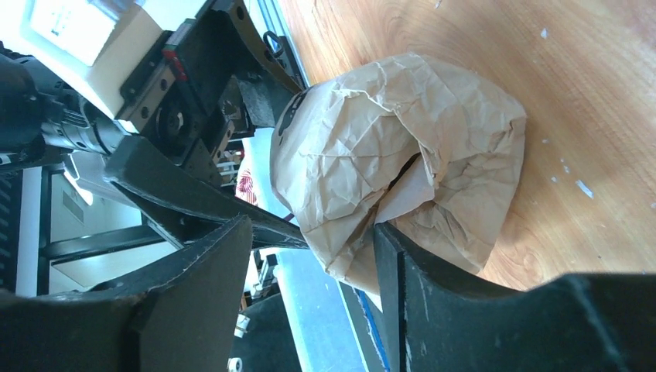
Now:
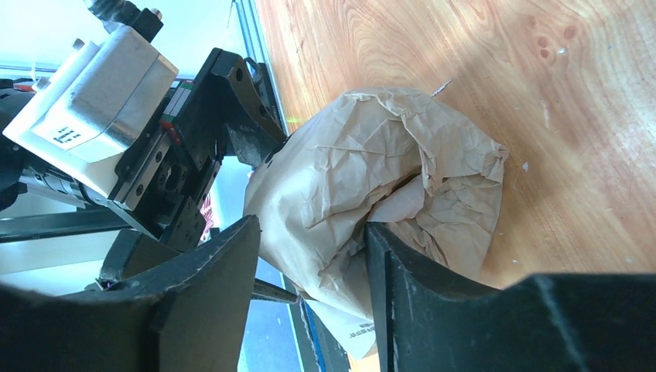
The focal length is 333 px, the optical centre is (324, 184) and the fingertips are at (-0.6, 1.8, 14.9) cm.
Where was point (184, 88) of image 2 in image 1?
[187, 23]
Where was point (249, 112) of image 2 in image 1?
[254, 54]
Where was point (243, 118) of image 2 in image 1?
[249, 62]
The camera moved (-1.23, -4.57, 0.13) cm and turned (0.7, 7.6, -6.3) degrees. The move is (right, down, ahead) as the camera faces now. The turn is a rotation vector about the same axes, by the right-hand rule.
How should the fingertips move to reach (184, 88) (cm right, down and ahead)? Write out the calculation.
Match in image 1: (187, 23)
Lens distortion: small
Corrected for the turn = (187, 23) rotated by (-0.7, -7.6, 6.3) degrees = (153, 1)
Disparity in y = 1 - 88 = -87 px
Pixels from centre = 1 - 184 = -183 px
Depth = (focal length × move down - pixels from centre × move ahead) / disparity = (333 × (-4.57) - (-183) × 0.13) / (-87) = (-1521.81 - (-23.79)) / (-87) = -1498.02 / (-87) = 17.2 cm
Right of the camera = (x - centre x) × depth / focal length = (184 - 324) × 17.2 / 333 = -7.2 cm
Down from the camera = (y - centre y) × depth / focal length = (88 - 184) × 17.2 / 333 = -5.0 cm
Offset = (right, down, depth) - fingertips = (-7.2, -5.0, 17.2) - (-0.6, 1.8, 14.9) = (-6.6, -6.8, 2.3) cm
Is that point where the fingertips would close? no
